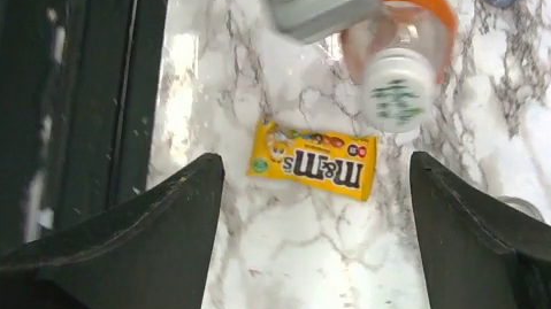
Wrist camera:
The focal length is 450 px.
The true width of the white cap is 29 mm.
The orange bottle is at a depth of 188 mm.
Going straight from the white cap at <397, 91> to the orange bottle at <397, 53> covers 19 mm.
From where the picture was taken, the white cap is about 177 mm away.
